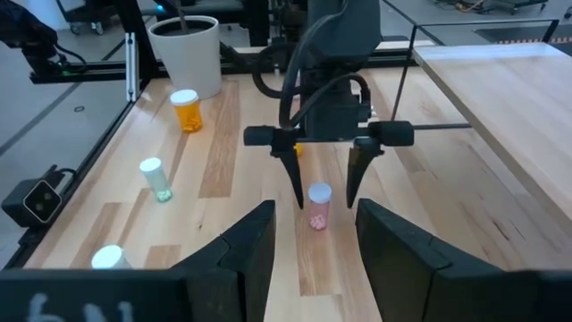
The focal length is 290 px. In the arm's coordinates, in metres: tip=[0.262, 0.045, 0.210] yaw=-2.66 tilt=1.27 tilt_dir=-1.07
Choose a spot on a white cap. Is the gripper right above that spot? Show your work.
White cap: pixel (319, 191)
Spot straight below the gripper: below the image
Error right in the image: about 0.014 m
Error up in the image: about 0.165 m
Image right, in the arm's axes = (cos(yaw), sin(yaw)) = (cos(-2.66), sin(-2.66)) = (-0.886, -0.463)
Image up, in the arm's axes = (-sin(yaw), cos(yaw)) = (0.463, -0.886)
Move = error right * image right + error up * image up = 0.014 * (-0.886, -0.463) + 0.165 * (0.463, -0.886) = (0.064, -0.153) m
Target = tip + move = (0.262, 0.045) + (0.064, -0.153) = (0.326, -0.108) m
Distance to move = sqrt(0.064^2 + (-0.153)^2) = 0.166 m
Lined up (within 0.02 m)? 0.166 >= 0.02, so no
